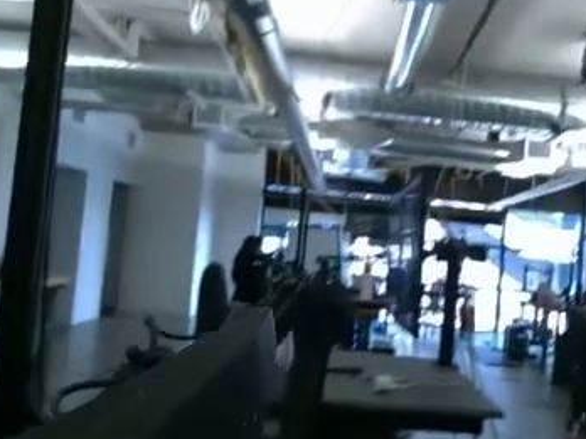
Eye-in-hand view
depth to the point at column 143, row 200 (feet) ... 19.0
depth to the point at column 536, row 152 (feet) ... 17.1
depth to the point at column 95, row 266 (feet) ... 18.3
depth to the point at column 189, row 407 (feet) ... 0.2
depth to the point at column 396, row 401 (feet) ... 3.8
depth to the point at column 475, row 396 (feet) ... 4.1
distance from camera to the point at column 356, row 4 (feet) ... 11.3
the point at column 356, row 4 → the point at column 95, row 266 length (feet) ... 11.9
